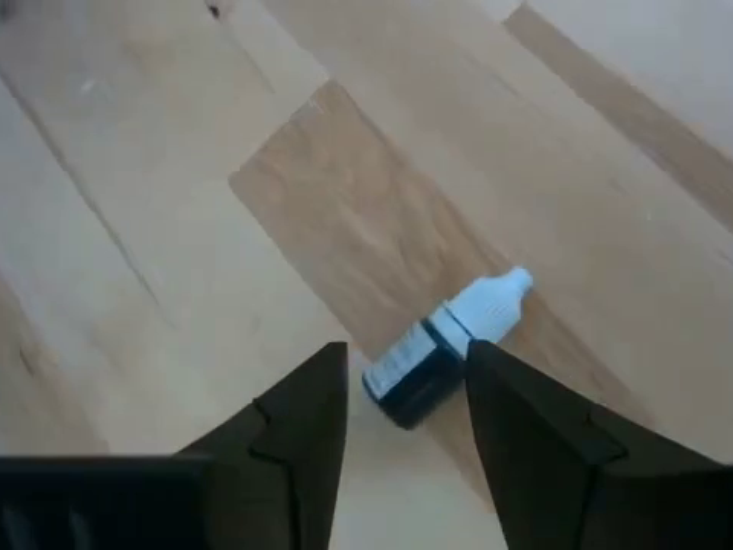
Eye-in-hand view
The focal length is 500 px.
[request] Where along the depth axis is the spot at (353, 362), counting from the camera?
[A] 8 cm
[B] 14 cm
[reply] [B]
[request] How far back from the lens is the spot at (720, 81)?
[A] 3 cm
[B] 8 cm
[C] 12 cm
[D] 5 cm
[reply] [C]
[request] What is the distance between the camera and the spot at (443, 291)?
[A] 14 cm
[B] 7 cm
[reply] [A]
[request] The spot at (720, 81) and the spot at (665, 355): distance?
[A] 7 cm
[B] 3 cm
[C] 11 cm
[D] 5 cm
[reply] [A]
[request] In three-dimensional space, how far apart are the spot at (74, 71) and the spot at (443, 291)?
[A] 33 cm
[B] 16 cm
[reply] [B]
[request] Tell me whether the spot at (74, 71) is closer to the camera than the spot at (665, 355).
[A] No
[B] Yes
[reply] [A]
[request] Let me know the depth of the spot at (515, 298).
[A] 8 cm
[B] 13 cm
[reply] [B]
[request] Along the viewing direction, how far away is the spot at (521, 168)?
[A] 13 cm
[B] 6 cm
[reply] [A]
